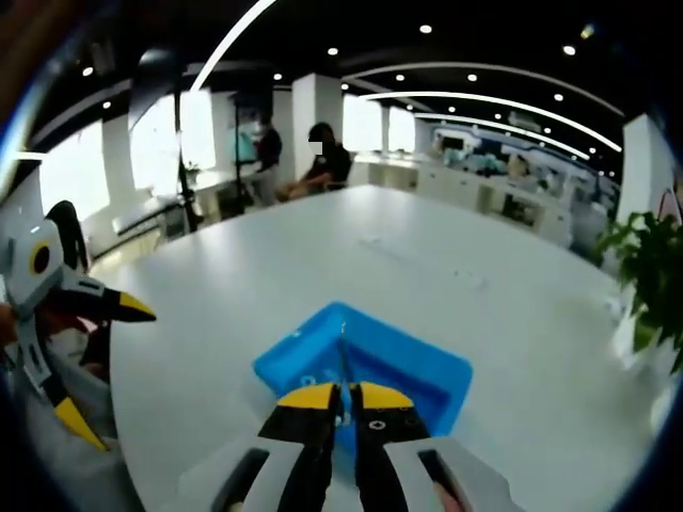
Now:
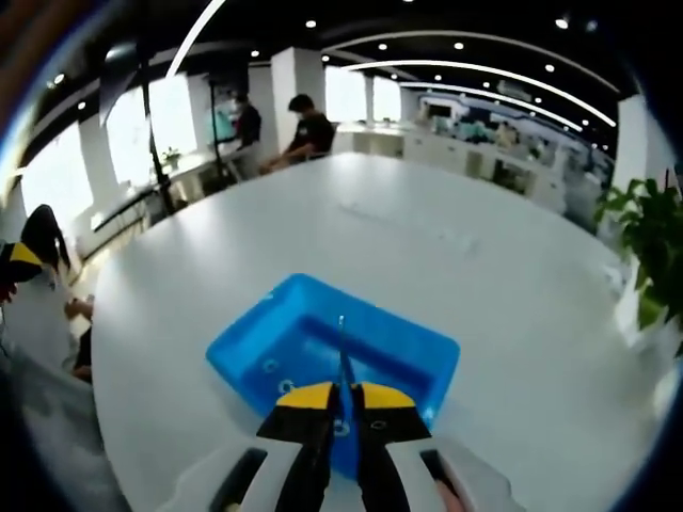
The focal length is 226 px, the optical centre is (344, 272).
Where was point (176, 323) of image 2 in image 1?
[208, 337]
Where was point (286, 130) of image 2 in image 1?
[304, 156]
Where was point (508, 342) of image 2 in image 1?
[512, 366]
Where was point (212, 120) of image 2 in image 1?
[236, 140]
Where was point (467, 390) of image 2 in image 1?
[476, 406]
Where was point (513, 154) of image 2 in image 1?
[523, 186]
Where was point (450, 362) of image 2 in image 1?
[464, 380]
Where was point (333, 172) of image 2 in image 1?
[352, 205]
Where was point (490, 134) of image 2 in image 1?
[501, 167]
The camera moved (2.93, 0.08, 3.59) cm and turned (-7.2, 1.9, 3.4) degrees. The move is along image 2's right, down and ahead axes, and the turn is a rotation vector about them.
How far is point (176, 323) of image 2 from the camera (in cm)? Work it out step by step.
Same point in image 1: (208, 337)
Lens distortion: too large to triangulate
Depth by eye: about 23.8 cm
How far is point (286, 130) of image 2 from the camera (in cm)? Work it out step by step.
Same point in image 1: (304, 156)
Lens distortion: too large to triangulate
Depth by eye: about 289.0 cm
